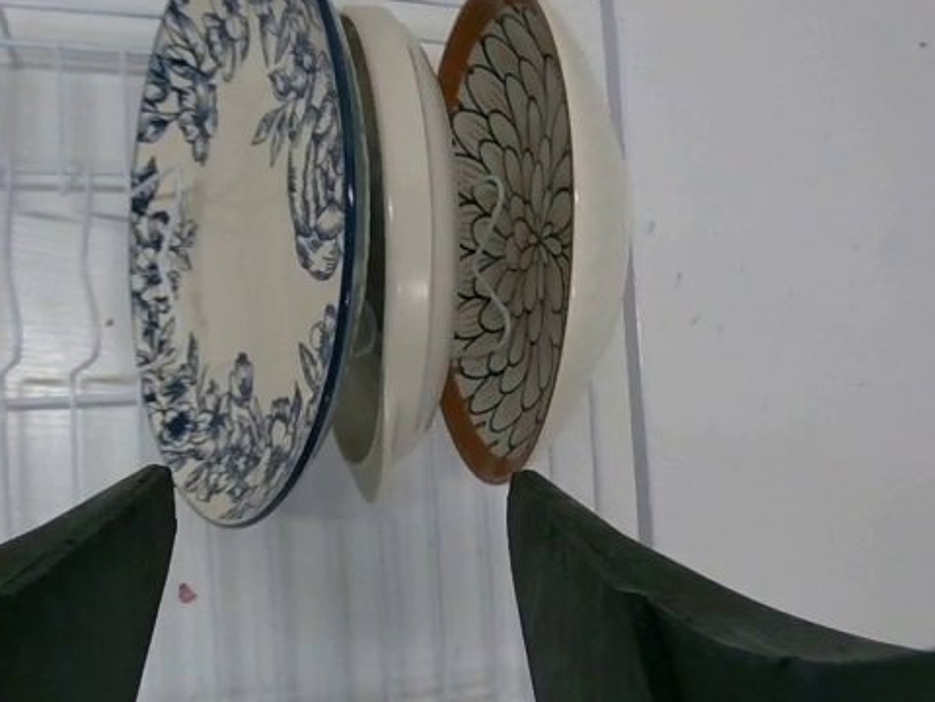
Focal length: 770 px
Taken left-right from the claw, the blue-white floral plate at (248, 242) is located 4.1 cm left.
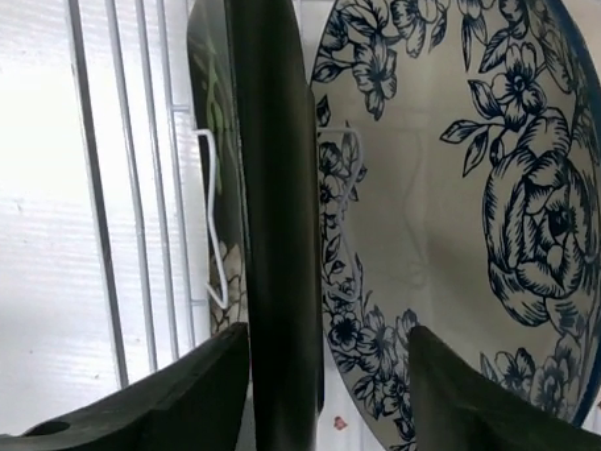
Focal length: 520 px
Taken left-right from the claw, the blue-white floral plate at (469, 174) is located 4.9 cm right.
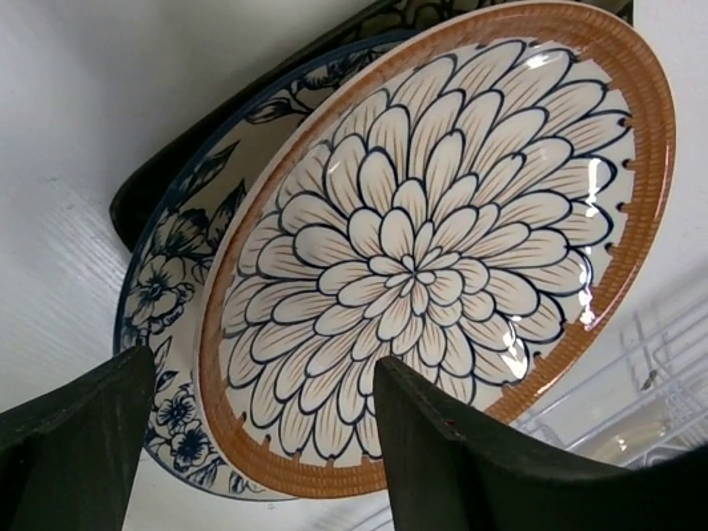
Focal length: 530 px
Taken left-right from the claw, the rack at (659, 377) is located 32.7 cm right.
